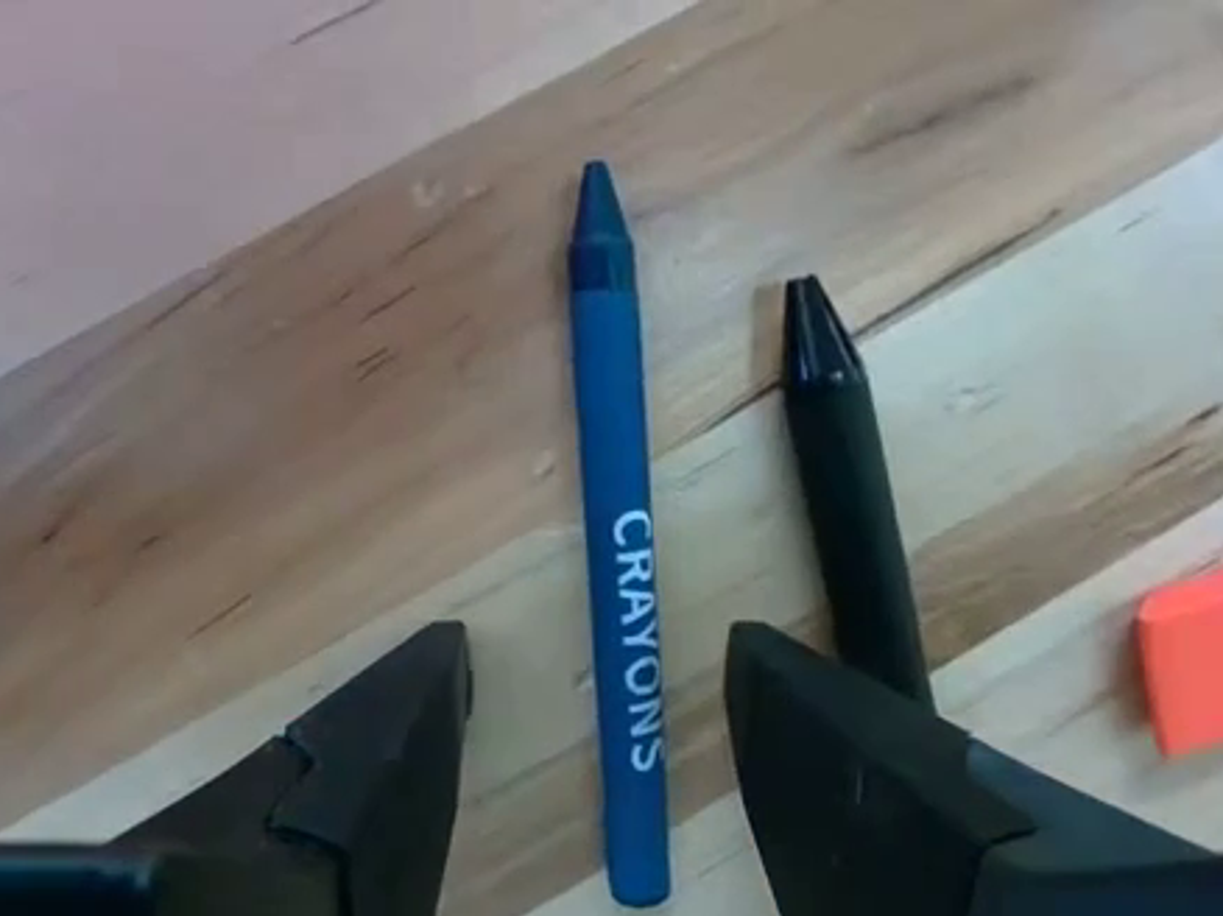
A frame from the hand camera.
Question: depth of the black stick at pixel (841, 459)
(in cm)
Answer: 11 centimeters

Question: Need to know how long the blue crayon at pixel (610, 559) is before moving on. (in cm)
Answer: 9 centimeters

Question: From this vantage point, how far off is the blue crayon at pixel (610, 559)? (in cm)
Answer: 11 centimeters

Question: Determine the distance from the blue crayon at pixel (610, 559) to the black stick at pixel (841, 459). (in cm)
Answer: 3 centimeters

